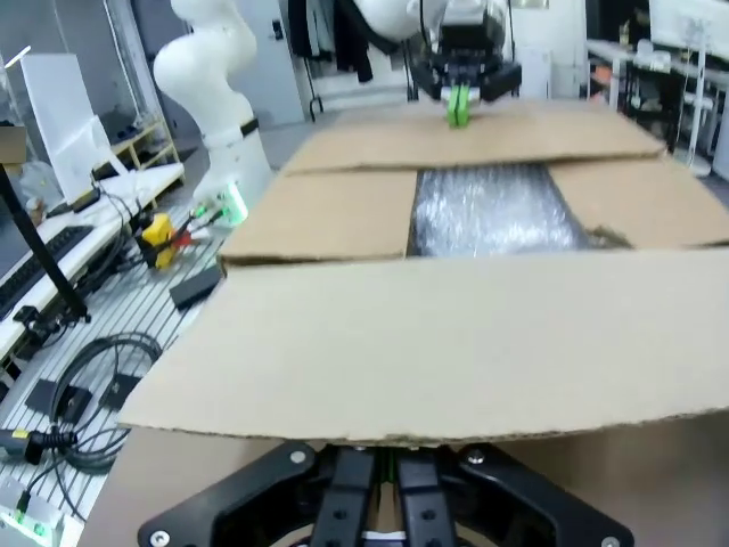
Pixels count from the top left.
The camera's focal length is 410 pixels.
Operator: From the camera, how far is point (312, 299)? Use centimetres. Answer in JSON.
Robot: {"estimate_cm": 20.3}
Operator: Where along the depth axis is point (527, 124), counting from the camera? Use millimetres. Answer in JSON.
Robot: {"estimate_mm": 355}
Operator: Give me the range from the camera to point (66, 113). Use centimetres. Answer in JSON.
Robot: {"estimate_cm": 78.7}
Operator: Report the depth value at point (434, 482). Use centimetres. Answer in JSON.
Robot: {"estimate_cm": 9.1}
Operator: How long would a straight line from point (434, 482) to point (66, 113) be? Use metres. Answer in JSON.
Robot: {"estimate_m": 1.167}
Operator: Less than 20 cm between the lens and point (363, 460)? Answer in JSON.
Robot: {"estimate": true}
